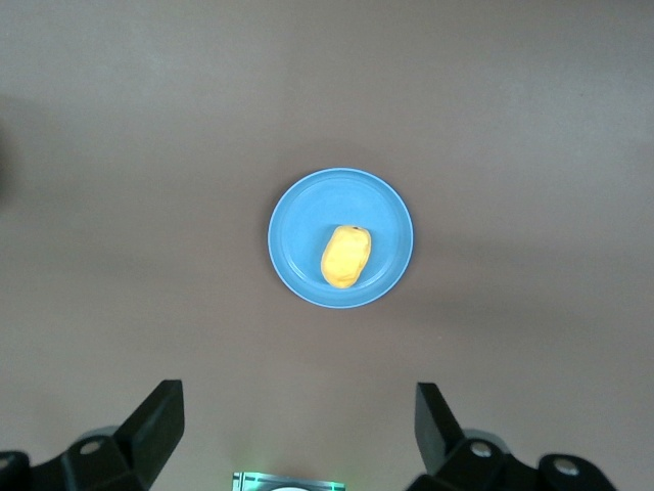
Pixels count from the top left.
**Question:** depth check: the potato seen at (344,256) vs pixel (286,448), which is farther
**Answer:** Pixel (286,448), by depth.

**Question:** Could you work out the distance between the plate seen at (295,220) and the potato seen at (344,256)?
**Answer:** My estimate is 8.8 cm.

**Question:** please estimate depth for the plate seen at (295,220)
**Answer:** About 54.8 cm from the camera.

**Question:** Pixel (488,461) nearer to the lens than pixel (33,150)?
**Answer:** yep

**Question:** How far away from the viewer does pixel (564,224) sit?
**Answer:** 55.1 cm from the camera.

